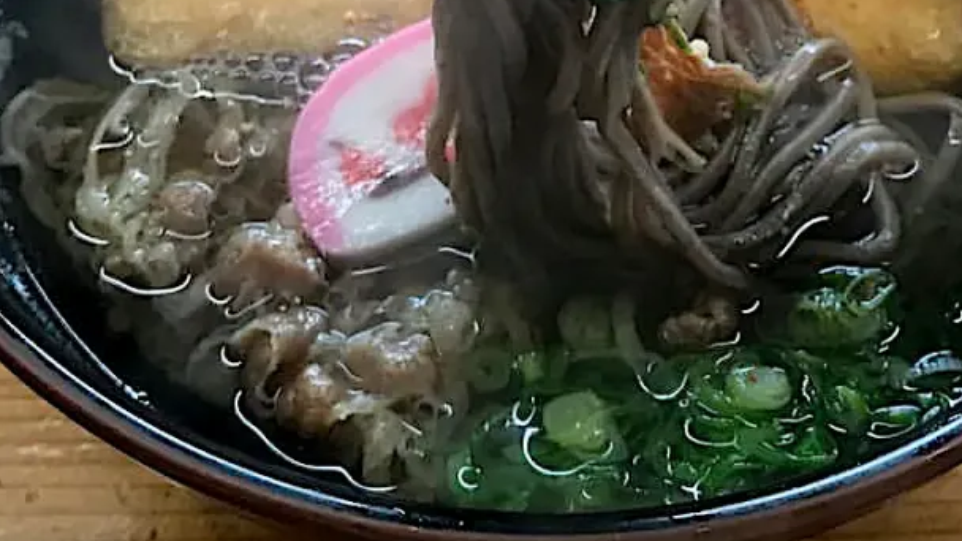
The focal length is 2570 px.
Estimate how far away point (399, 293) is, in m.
0.338
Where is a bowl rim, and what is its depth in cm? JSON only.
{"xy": [448, 519], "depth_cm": 27.6}
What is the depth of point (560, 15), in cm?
30.8
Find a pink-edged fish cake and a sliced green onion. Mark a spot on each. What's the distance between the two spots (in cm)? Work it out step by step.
Pink-edged fish cake: pixel (369, 154), depth ≈ 34.9 cm
Sliced green onion: pixel (837, 317), depth ≈ 33.5 cm
Offset across the image ≈ 6.6 cm
Depth offset = 34.9 - 33.5 = 1.4 cm
Distance = √(offset across the image² + depth offset²) = √(6.6² + 1.4²) = 6.7 cm
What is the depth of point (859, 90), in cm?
35.7
